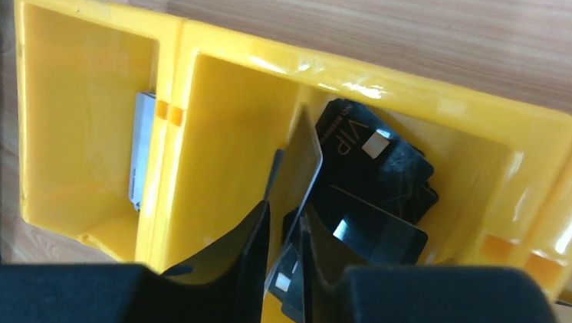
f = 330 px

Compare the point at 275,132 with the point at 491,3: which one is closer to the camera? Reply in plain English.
Comparing the point at 275,132 with the point at 491,3, the nearer to the camera is the point at 491,3.
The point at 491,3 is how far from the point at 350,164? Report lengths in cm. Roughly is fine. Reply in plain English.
Measured in 3D, the distance from the point at 350,164 to the point at 491,3 is 9 centimeters.
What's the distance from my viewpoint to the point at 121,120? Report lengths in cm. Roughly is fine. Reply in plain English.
The z-distance from the camera to the point at 121,120 is 23 centimeters.
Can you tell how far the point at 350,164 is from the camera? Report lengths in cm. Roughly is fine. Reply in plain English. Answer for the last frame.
The range from the camera to the point at 350,164 is 16 centimeters.
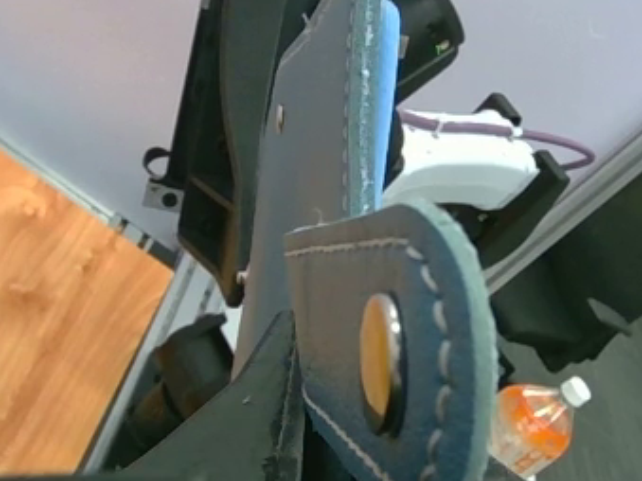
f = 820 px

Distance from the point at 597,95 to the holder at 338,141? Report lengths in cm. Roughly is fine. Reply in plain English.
Measured point to point, the holder at 338,141 and the point at 597,95 are 81 centimeters apart.
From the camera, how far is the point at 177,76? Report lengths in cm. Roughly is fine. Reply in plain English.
The distance from the camera to the point at 177,76 is 90 centimeters.
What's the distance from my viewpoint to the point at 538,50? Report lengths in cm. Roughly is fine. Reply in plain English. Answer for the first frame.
The depth of the point at 538,50 is 13 centimeters.
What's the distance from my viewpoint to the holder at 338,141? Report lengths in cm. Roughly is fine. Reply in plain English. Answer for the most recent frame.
The distance from the camera to the holder at 338,141 comes out to 11 centimeters.
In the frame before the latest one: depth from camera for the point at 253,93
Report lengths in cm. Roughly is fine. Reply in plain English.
The scene depth at the point at 253,93 is 15 centimeters.
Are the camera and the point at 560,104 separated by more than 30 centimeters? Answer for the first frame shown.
no
